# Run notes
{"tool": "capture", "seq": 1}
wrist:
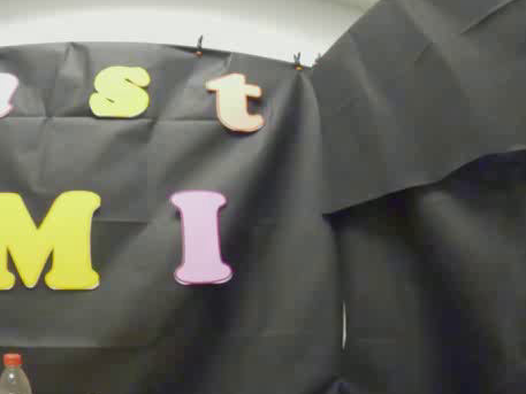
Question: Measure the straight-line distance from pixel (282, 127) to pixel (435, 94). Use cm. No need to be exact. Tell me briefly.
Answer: Looks like 58 cm.

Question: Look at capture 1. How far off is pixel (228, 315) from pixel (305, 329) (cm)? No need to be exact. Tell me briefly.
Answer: Just about 23 cm.

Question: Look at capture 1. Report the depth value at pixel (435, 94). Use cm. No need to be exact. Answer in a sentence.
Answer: The camera is 81 cm from pixel (435, 94).

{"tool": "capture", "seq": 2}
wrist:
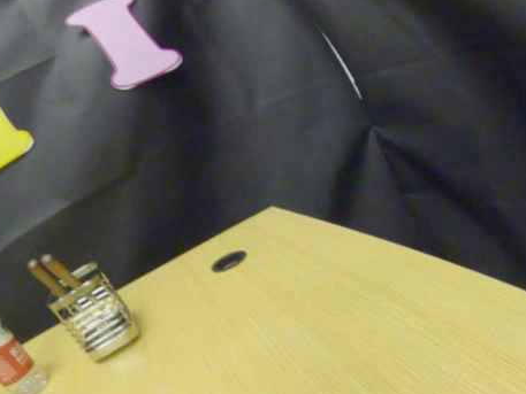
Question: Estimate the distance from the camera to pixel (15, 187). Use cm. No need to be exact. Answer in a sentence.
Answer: That's 67 cm.

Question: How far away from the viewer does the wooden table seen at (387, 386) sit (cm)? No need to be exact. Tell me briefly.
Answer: 22 cm.

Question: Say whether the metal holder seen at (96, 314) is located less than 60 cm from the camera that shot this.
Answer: yes

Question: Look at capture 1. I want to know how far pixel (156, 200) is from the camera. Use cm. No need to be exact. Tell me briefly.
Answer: 106 cm from the camera.

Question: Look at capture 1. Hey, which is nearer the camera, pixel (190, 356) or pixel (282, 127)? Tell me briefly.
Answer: pixel (190, 356)

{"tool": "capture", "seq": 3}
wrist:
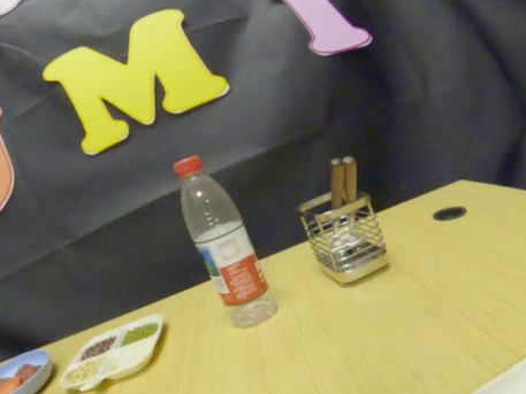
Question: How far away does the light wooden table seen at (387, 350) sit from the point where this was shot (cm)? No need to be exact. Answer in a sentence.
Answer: The depth is 28 cm.

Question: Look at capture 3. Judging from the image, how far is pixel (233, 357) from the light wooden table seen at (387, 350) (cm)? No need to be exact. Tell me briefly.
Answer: 17 cm or so.

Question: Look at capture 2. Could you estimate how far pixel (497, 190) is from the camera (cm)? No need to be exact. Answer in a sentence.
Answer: Its depth is about 61 cm.

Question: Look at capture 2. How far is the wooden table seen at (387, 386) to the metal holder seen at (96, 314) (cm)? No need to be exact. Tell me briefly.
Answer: Looks like 34 cm.

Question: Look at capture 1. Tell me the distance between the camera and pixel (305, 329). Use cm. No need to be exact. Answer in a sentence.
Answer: I'd say 102 cm.

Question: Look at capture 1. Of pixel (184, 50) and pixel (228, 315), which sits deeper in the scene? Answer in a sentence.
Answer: Pixel (184, 50) is further.

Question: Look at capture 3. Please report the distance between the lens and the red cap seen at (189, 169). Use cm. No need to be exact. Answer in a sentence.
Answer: Its depth is about 41 cm.

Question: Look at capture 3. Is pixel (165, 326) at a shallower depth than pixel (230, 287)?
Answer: no

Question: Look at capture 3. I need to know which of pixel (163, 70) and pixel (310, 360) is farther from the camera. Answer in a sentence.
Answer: Pixel (163, 70) sits farther back.

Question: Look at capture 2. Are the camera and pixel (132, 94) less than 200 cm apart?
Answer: yes

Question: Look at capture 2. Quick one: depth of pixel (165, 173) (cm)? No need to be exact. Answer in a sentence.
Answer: Pixel (165, 173) sits about 80 cm away.

